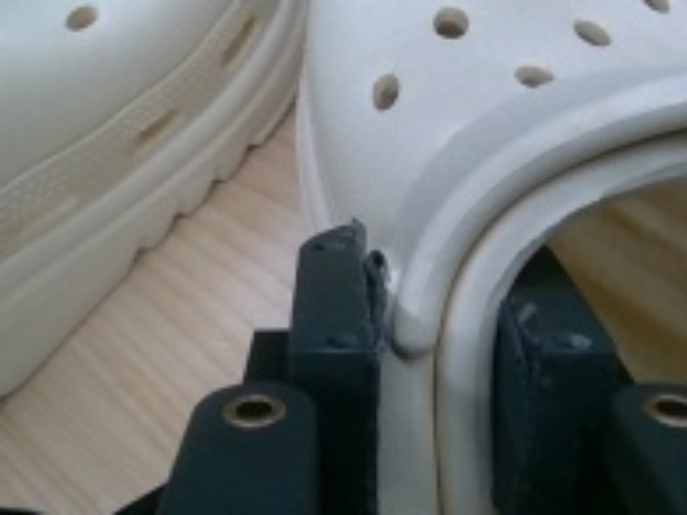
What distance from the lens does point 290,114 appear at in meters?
0.246

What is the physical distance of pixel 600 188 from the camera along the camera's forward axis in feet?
0.281

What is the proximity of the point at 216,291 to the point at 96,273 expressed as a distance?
34 mm

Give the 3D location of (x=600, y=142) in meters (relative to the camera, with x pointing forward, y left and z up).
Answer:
(0.084, -0.028, 0.013)

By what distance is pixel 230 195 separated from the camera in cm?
23.6

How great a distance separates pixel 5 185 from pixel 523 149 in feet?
0.463

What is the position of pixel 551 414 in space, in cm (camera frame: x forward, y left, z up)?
(7.5, -2.0, -1.5)

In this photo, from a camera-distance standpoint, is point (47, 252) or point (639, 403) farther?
point (47, 252)

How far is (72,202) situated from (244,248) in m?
0.050

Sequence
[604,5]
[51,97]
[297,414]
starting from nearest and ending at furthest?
1. [297,414]
2. [604,5]
3. [51,97]

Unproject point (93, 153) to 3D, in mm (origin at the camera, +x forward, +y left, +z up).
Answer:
(198, 64, 27)

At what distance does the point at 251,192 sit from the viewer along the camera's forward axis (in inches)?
9.24

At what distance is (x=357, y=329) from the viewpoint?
7.9 centimetres

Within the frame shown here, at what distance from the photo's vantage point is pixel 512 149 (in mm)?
85

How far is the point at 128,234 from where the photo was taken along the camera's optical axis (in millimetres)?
220

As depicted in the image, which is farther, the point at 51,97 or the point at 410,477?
the point at 51,97

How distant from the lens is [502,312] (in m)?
0.086

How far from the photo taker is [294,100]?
0.814ft

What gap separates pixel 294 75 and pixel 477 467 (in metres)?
0.175

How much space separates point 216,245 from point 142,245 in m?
0.022

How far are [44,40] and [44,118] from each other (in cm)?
1.9

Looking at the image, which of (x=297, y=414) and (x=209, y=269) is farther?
(x=209, y=269)

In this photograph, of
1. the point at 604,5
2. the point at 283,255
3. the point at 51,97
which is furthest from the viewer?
the point at 283,255
